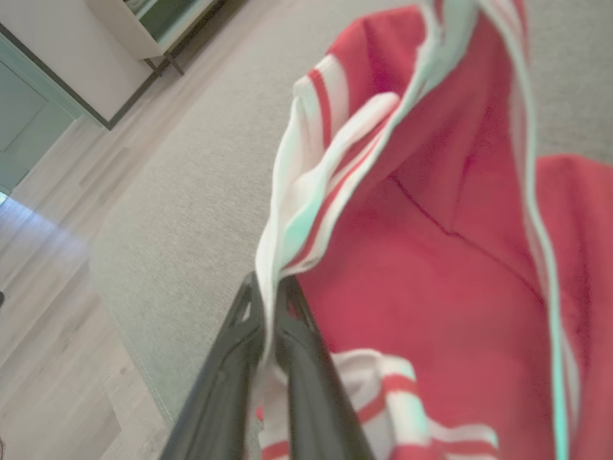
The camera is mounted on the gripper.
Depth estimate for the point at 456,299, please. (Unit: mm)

143 mm.

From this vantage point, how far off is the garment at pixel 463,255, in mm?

154 mm.

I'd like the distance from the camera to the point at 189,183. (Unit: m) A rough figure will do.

0.34 m.

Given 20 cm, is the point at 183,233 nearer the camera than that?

No.

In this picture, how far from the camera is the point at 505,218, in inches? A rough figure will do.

6 in.

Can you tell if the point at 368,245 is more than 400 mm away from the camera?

No.

